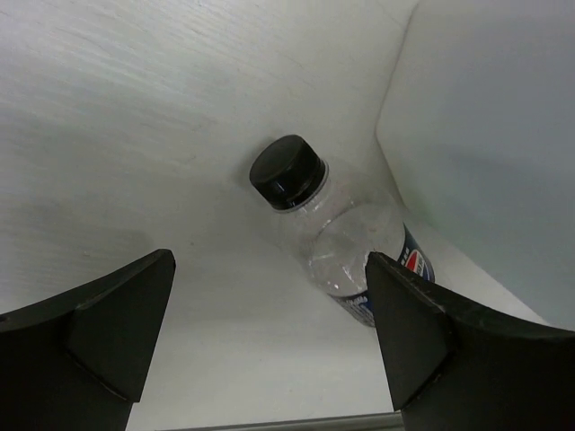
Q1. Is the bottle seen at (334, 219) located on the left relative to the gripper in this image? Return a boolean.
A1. False

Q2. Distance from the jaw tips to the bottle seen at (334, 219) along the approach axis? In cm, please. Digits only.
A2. 2.1

